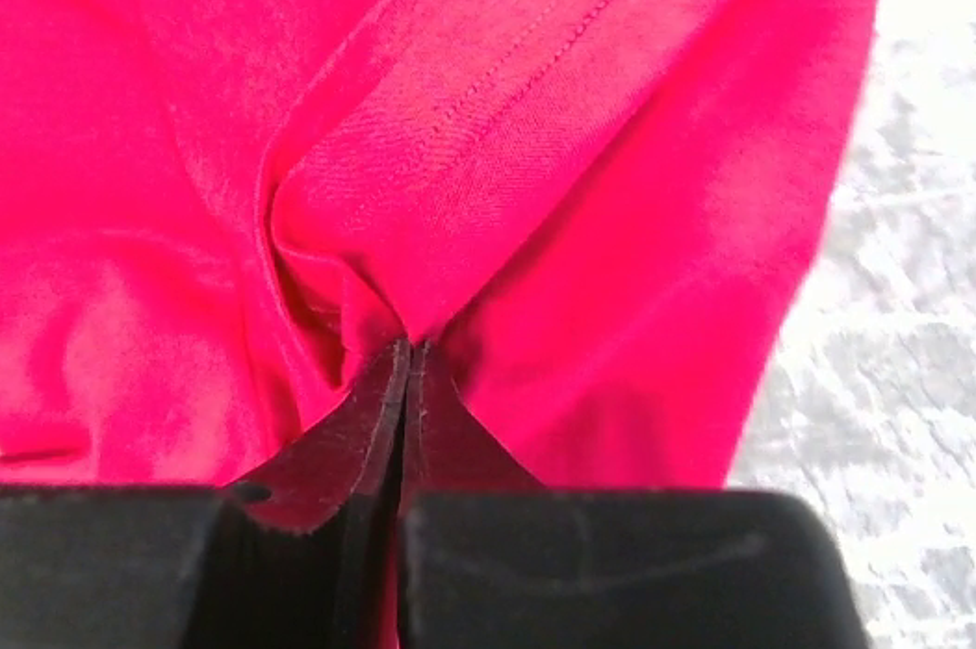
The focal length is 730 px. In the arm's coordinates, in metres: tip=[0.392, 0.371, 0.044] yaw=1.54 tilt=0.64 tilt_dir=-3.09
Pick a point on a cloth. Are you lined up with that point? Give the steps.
Cloth: at (256, 106)
Spot straight below the gripper: (416, 344)
Gap right in the image ≈ -0.033 m
Gap up in the image ≈ 0.051 m
Image right, in the arm's axes = (cos(yaw), sin(yaw)) = (cos(1.54), sin(1.54)) = (0.031, 1.000)
Image up, in the arm's axes = (-sin(yaw), cos(yaw)) = (-1.000, 0.031)
Move = gap right × image right + gap up × image up = -0.033 × (0.031, 1.000) + 0.051 × (-1.000, 0.031) = (-0.052, -0.031) m
New position = tip + move = (0.392, 0.371) + (-0.052, -0.031) = (0.340, 0.340) m
Length of the move = √((-0.052)² + (-0.031)²) = 0.061 m
Lined up (within 0.02 m)? 0.061 ≥ 0.02, so no
